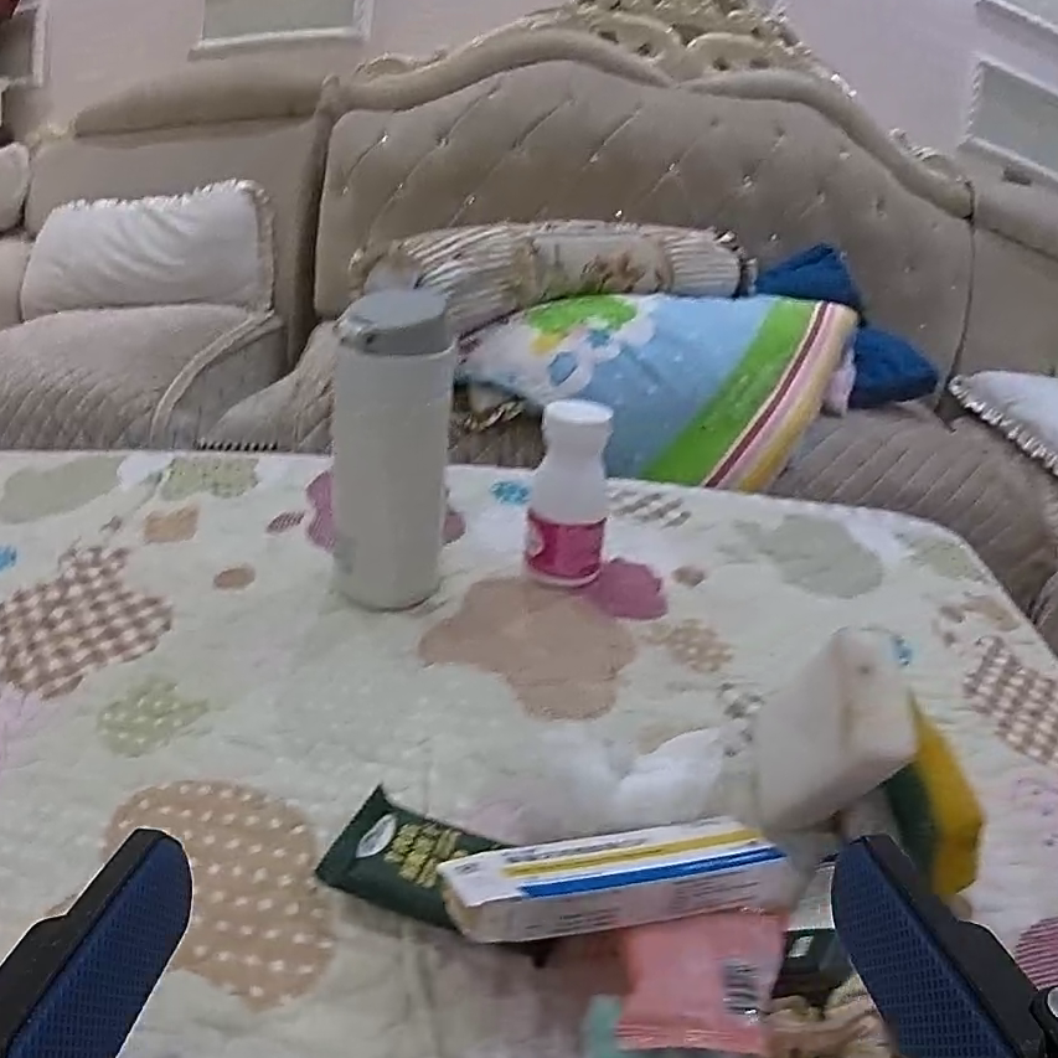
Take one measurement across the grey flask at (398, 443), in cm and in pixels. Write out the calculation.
Physical size ≈ 6.2 cm
Opposite edges: (331, 440), (448, 446)
Apparent size = √((448 - 331)² + (446 - 440)²) = 117 px
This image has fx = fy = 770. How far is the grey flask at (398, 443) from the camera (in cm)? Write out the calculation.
Depth = focal length · physical size / apparent size = 770 · 6.2 / 117 = 40.8 cm
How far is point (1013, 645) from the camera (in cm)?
47.1
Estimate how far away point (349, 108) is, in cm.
140.7
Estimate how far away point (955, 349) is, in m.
1.511
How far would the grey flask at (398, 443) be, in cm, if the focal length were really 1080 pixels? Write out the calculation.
Depth = focal length · physical size / apparent size = 1080 · 6.2 / 117 = 57.2 cm
